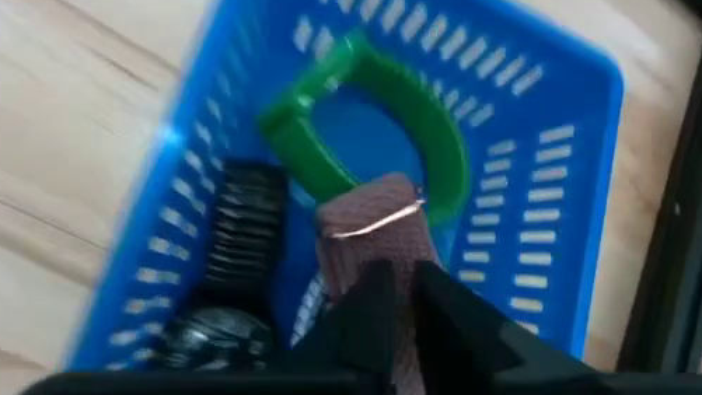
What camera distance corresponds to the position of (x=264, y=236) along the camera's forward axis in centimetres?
14.0

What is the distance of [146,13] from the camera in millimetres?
157

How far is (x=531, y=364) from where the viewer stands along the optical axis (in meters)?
0.06

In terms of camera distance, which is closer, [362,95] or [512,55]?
[512,55]

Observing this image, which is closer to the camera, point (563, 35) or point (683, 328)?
point (563, 35)

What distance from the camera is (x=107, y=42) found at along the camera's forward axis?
0.15m

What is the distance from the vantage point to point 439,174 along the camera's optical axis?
164mm

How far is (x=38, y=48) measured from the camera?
0.15 meters

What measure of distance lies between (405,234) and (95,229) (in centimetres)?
9.9

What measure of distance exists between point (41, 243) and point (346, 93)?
110 mm

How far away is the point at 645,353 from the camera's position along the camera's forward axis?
0.613ft

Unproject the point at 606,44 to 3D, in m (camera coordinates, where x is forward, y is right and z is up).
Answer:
(0.217, 0.123, 0.074)

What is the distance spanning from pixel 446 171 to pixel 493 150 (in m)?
0.03

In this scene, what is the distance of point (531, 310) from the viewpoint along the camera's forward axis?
0.14 meters

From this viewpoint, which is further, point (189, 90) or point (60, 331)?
point (60, 331)

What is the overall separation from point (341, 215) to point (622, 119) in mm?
174

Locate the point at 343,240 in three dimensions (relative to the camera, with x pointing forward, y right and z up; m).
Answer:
(0.107, -0.002, -0.010)

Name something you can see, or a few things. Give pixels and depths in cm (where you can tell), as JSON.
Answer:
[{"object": "blue tray", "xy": [570, 129], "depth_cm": 14.8}, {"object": "green ring", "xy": [374, 108]}]
